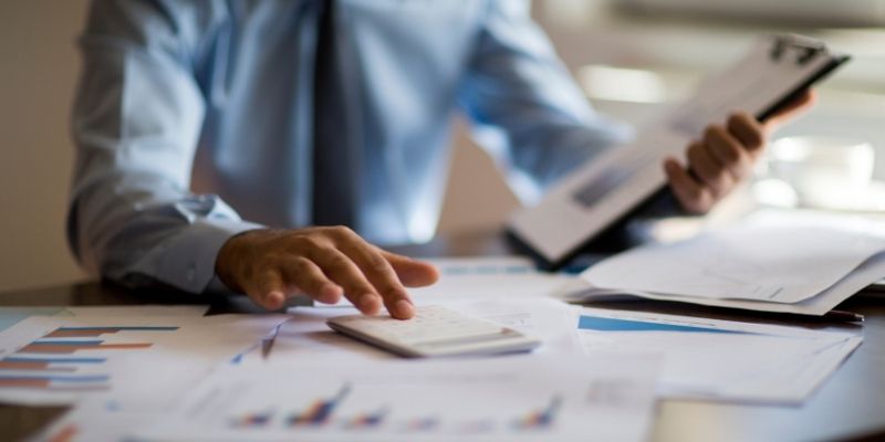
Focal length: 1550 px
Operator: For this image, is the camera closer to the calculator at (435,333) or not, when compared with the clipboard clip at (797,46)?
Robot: Yes.
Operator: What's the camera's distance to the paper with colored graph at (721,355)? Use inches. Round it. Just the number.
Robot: 41
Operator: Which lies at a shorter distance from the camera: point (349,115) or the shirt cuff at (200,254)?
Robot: shirt cuff at (200,254)
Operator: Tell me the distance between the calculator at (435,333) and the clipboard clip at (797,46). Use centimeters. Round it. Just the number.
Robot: 59
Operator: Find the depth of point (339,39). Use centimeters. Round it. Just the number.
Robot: 180
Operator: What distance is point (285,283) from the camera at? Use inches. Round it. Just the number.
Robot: 45
